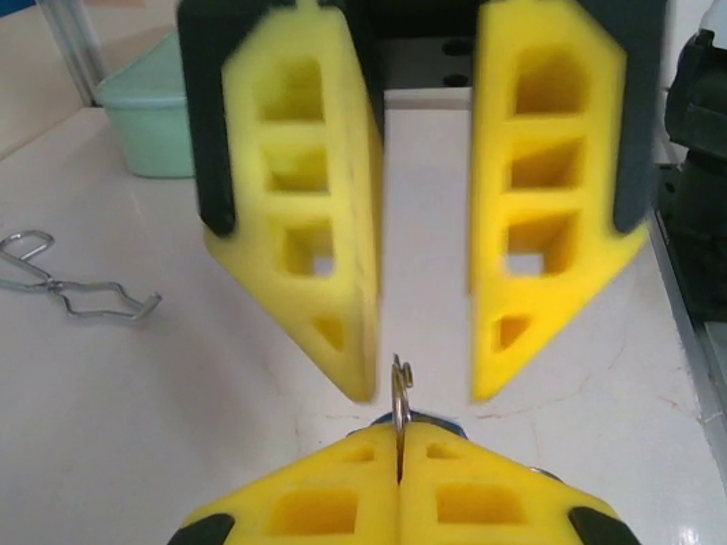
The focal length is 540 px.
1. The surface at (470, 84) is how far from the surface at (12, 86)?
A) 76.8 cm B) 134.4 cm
A)
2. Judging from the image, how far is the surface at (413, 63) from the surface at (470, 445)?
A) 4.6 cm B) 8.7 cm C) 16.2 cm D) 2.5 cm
B)
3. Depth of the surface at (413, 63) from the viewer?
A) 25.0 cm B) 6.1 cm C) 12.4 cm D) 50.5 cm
C)
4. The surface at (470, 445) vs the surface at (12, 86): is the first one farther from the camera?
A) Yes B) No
B)
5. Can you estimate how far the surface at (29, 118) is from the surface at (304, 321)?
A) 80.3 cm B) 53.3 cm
A)
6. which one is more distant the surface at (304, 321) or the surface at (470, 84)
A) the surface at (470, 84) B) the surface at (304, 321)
A)
